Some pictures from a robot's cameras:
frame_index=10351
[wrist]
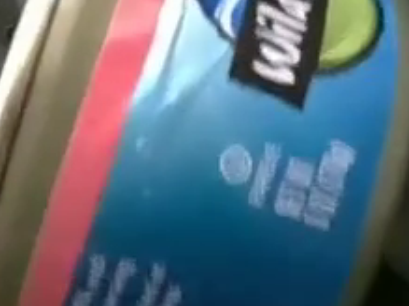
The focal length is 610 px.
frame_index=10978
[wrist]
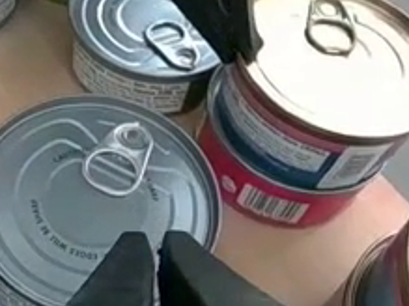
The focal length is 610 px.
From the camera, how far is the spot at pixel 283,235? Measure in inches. ~11.3 inches
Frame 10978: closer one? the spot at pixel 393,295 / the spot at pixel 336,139 the spot at pixel 393,295
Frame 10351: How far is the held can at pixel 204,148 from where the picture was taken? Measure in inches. ~3.2 inches
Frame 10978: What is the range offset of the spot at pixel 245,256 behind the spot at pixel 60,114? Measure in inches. ~2.3 inches
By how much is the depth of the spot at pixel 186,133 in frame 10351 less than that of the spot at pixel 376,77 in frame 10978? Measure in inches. 6.8 inches
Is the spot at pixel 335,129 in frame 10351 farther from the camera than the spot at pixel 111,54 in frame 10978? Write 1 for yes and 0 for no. 0
